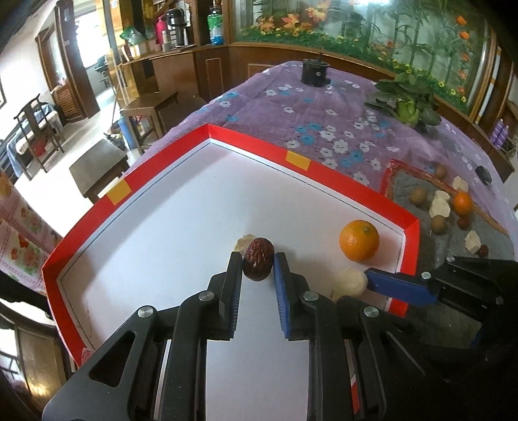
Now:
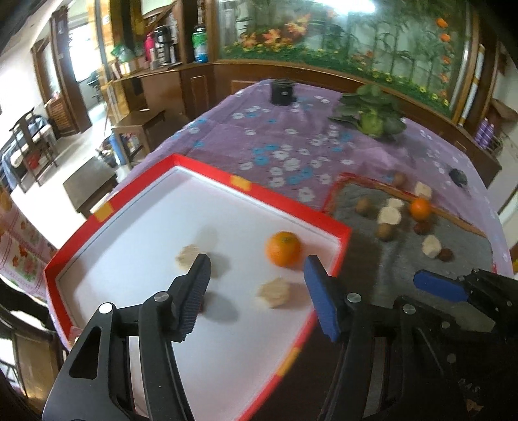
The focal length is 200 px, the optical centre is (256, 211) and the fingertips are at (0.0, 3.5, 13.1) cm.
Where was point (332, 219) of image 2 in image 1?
[401, 209]
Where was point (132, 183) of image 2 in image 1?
[153, 158]
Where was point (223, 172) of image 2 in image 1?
[274, 147]
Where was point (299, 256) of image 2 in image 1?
[377, 249]
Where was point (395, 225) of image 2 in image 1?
[446, 218]
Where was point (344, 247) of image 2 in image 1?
[416, 239]
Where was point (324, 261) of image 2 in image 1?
[394, 255]
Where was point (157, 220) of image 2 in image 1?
[186, 203]
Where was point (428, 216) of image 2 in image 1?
[469, 211]
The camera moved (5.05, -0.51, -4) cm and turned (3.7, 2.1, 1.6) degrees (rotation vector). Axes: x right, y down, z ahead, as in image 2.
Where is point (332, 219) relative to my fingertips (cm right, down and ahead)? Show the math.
Same point in image 1: (401, 209)
Lens distortion: too large to triangulate
Estimated depth ≈ 19.1 cm
Right of the camera ≈ 7.6 cm
Down from the camera ≈ 0.8 cm
Offset = (right, down, depth) - fingertips = (7.6, 0.8, 19.1) - (0.0, 3.5, 13.1) = (7.6, -2.7, 6.0) cm
Between the fingers? no
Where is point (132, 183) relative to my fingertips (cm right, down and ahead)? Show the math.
Same point in image 1: (153, 158)
Lens distortion: too large to triangulate
Estimated depth ≈ 23.5 cm
Right of the camera ≈ -17.2 cm
Down from the camera ≈ -3.9 cm
Offset = (right, down, depth) - fingertips = (-17.2, -3.9, 23.5) - (0.0, 3.5, 13.1) = (-17.2, -7.4, 10.4) cm
Between the fingers? no
